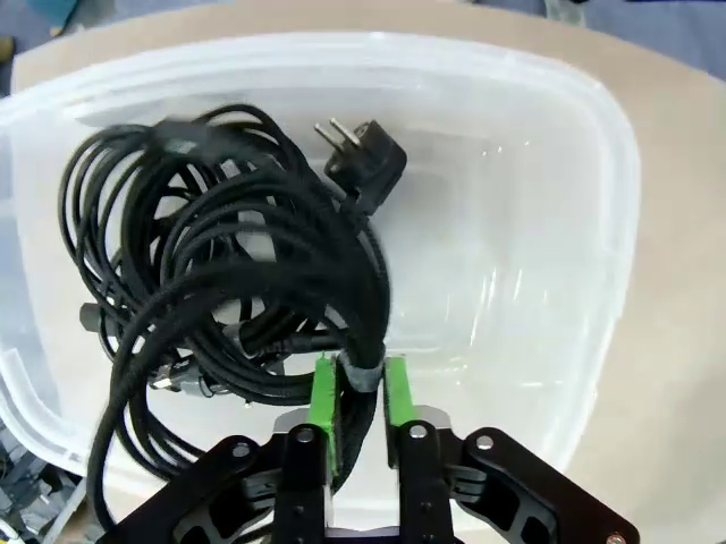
pixel (685, 118) vs pixel (114, 502) closest: pixel (685, 118)
pixel (61, 526) vs pixel (56, 404) closest: pixel (56, 404)
pixel (102, 168) depth estimate: 202 mm
